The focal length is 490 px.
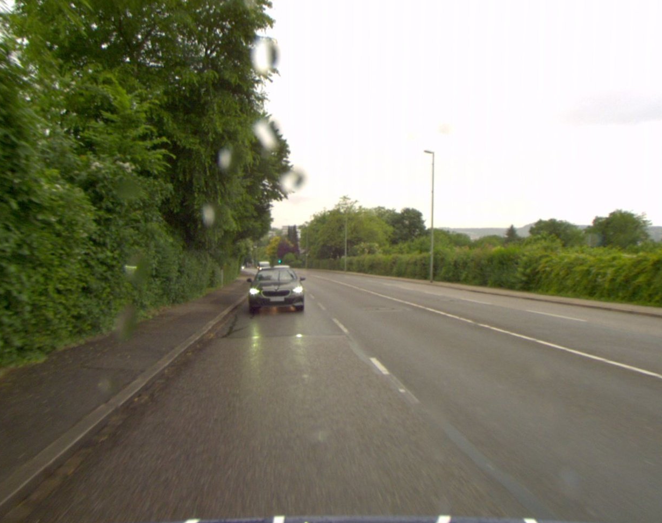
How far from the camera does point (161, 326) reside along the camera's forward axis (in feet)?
40.3

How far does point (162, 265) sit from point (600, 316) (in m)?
13.9

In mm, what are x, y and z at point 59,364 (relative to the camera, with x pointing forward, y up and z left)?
(7155, -1589, 4251)

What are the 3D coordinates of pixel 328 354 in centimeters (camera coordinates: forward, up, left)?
(915, -173, 11)

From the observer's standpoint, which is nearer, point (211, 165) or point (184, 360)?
point (184, 360)

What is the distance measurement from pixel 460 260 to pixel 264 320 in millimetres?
25829

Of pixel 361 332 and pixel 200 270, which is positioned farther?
pixel 200 270

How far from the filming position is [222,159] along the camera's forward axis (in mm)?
16968

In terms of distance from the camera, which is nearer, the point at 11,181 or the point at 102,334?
the point at 11,181

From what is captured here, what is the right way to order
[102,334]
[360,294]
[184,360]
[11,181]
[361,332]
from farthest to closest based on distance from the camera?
[360,294] → [361,332] → [102,334] → [184,360] → [11,181]

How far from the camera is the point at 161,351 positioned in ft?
28.5

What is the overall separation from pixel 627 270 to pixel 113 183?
19.4 meters

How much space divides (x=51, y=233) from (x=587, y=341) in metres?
10.1

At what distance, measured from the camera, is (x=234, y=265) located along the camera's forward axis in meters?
38.6

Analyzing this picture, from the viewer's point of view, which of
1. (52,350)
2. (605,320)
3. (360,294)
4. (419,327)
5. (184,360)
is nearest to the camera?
(52,350)

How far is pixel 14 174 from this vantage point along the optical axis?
17.8ft

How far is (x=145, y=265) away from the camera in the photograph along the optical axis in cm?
1226

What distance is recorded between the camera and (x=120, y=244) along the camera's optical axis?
9.64 metres

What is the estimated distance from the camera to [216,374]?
7.38m

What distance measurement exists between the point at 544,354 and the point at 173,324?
28.5 ft

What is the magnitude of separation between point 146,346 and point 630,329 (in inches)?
458

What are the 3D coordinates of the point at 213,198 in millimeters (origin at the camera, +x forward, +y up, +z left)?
(17222, 2271, 4298)

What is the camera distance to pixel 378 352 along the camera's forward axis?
30.4ft
